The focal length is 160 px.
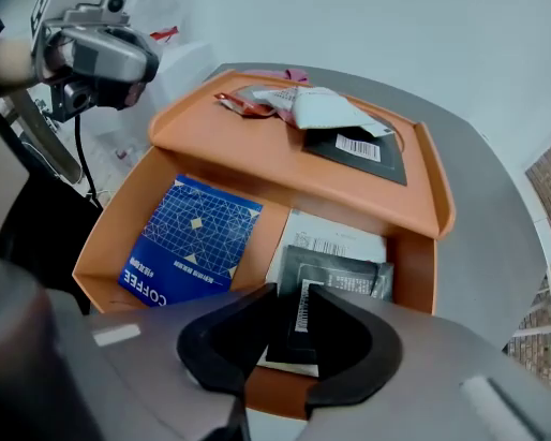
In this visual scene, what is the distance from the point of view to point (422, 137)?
11.1 cm

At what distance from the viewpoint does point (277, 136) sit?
10.8cm

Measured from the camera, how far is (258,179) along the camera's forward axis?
0.120 metres

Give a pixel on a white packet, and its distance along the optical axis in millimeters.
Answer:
(323, 106), 85 millimeters

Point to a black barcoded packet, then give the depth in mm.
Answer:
(362, 149), 101 mm

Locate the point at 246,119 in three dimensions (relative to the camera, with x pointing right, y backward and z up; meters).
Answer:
(-0.026, -0.118, 0.081)

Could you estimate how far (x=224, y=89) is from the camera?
14.3cm

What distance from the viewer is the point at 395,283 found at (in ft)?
0.378

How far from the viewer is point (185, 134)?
0.113 metres

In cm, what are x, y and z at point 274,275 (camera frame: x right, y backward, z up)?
(-0.1, -12.7, -4.4)

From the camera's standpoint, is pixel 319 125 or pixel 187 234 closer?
pixel 319 125

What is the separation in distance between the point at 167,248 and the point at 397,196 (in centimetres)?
18.2

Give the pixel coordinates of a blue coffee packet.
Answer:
(191, 235)

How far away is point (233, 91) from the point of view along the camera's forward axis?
139mm

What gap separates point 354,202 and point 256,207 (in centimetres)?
8.9

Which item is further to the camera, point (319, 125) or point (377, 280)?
point (377, 280)

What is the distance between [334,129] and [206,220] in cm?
13.5

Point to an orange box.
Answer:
(104, 246)

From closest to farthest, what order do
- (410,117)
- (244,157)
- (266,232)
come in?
1. (244,157)
2. (266,232)
3. (410,117)

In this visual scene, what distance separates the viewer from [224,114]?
4.80 inches

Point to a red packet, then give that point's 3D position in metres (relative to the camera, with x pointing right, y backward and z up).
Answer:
(240, 102), at (-0.032, -0.119, 0.100)

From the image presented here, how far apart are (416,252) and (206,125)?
0.198 m
